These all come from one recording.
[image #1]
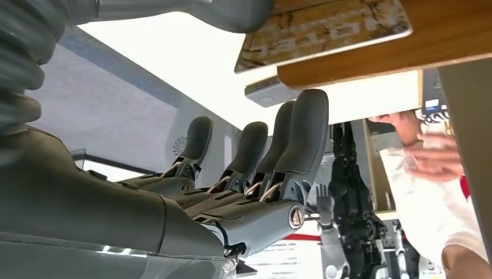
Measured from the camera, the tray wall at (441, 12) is 12 cm away.
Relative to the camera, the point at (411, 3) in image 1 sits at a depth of 13 cm.
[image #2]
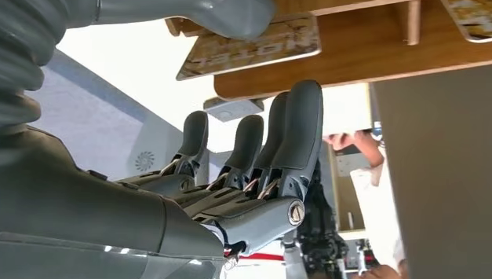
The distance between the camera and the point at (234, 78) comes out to 16 cm.
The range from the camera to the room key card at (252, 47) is 12 cm.
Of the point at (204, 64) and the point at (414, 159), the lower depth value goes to the point at (204, 64).
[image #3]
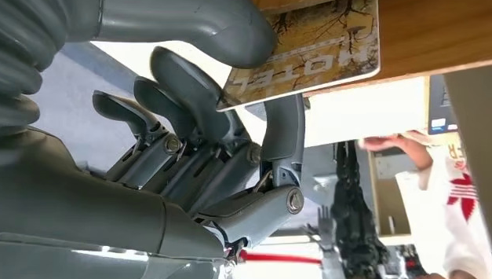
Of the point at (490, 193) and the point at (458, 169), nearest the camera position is the point at (490, 193).
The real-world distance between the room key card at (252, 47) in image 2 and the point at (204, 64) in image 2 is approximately 2 cm.
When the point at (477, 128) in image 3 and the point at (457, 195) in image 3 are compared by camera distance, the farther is the point at (457, 195) in image 3.
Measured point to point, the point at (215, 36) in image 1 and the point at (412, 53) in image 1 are 25 cm apart.
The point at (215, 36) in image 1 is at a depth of 34 cm.
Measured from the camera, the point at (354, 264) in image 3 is 165 cm away.
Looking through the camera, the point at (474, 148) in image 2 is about 22 cm away.
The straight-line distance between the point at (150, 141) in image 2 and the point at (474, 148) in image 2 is 142 cm.
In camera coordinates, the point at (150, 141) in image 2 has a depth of 152 cm.
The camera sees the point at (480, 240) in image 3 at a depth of 68 cm.
